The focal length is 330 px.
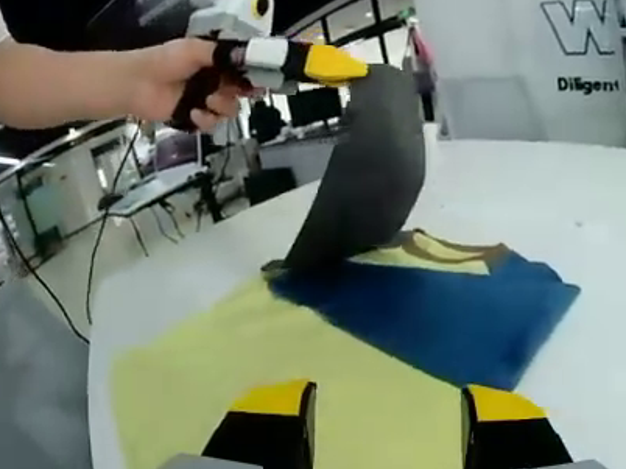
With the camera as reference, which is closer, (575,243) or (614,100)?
(575,243)

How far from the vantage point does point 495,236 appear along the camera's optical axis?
0.374m

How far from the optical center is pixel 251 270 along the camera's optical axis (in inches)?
19.03

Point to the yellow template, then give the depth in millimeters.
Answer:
(332, 423), 200 millimeters

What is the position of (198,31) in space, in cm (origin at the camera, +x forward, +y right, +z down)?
(24.8, -11.4, -18.1)

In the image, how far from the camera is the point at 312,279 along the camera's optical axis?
38.8cm

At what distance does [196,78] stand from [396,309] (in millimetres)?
285

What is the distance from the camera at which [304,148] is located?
2.519m

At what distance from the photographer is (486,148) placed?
0.849 metres

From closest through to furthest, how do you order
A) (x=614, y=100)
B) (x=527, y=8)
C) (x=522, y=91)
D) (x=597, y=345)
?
(x=597, y=345), (x=522, y=91), (x=614, y=100), (x=527, y=8)

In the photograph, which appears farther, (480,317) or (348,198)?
(348,198)

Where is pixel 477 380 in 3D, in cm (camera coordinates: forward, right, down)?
(18.7, 10.7, 10.1)

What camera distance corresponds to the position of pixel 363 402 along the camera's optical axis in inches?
8.25

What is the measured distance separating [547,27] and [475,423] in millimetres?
2766

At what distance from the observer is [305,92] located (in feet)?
9.722

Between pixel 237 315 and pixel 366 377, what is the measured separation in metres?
0.185

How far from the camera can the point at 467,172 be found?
66.6 centimetres

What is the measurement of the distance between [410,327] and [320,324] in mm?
89
